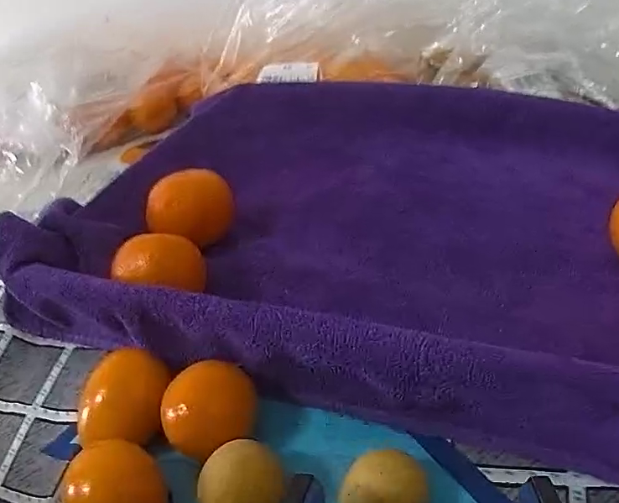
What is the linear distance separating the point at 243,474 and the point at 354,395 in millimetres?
43

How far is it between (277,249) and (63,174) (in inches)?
7.41

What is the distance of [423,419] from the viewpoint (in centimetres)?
14.9

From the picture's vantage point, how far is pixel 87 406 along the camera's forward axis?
0.16 m

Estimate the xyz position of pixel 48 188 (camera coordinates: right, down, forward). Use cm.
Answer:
(-18.6, -5.2, 33.4)

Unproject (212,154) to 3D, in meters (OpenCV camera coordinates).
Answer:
(-0.058, -0.058, 0.299)

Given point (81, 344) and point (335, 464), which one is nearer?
point (335, 464)

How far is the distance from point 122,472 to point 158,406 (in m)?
0.03

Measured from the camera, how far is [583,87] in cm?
29.0

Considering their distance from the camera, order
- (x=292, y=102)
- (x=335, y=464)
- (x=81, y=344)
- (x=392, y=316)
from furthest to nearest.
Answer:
(x=292, y=102) → (x=81, y=344) → (x=392, y=316) → (x=335, y=464)

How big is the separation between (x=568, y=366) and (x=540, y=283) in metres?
0.08

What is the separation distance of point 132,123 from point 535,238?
34.2 centimetres

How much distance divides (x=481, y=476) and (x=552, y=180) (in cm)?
18.0

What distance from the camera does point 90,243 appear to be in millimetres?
226

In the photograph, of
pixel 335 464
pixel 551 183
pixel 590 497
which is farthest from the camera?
pixel 551 183

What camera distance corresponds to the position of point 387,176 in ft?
0.92

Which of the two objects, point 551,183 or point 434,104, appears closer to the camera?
point 551,183

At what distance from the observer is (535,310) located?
0.18 meters

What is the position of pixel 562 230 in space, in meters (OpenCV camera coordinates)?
(0.116, -0.013, 0.221)

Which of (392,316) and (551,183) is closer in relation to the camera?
(392,316)

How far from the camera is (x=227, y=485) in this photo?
0.13 meters

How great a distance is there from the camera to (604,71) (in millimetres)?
298

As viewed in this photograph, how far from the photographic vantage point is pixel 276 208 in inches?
10.65
